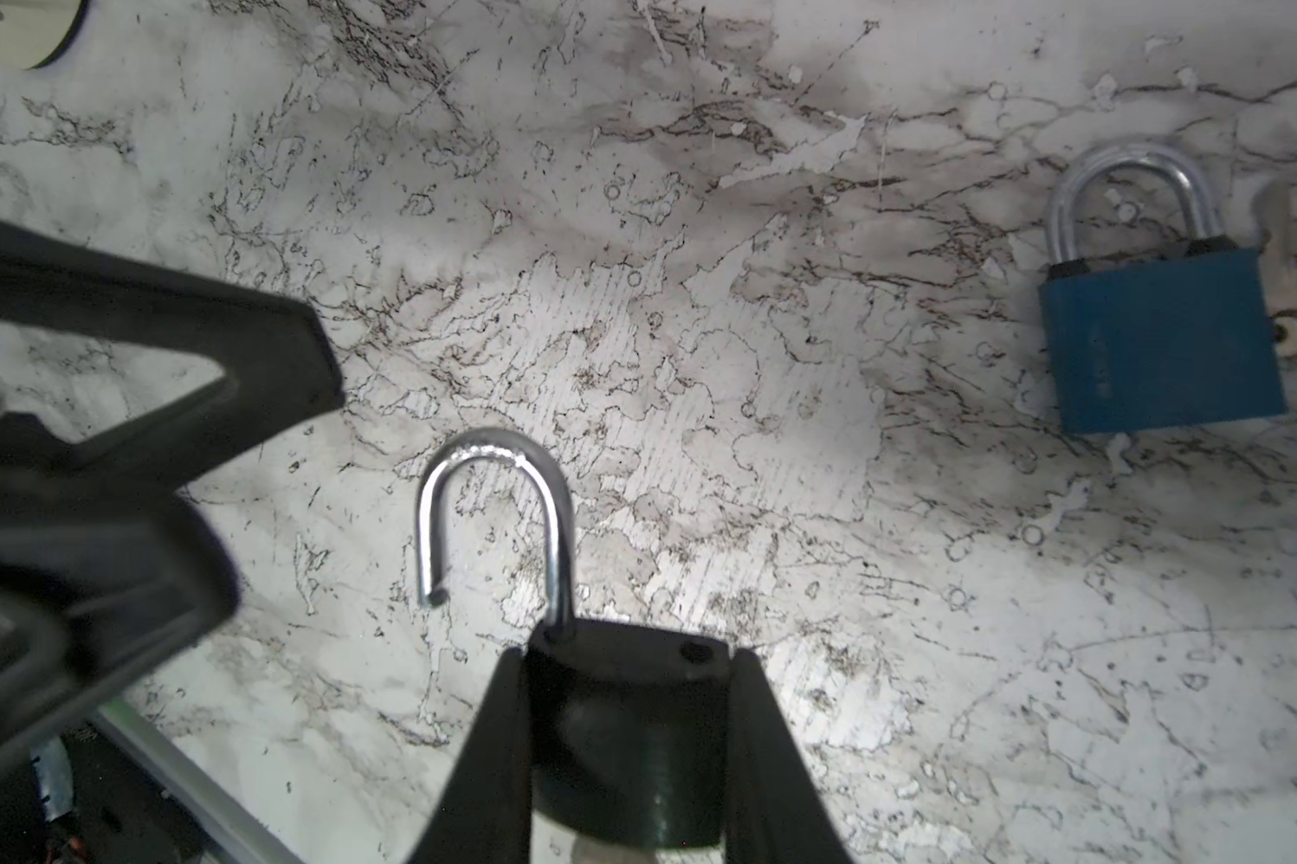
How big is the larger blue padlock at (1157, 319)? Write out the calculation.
True size ≈ 7.0 cm
Edges: (1127, 142), (1175, 425)
Size in the image = √((1175 − 1127)² + (425 − 142)²) = 287 px
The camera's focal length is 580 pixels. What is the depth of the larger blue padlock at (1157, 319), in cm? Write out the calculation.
Distance = focal length × true size ÷ size in the image = 580 × 7.0 ÷ 287 = 14.1 cm
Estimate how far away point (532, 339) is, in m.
0.216
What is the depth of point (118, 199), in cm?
29.4
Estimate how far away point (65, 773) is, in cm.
26.6
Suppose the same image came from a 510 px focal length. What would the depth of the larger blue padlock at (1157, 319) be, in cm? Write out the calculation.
Distance = focal length × true size ÷ size in the image = 510 × 7.0 ÷ 287 = 12.4 cm
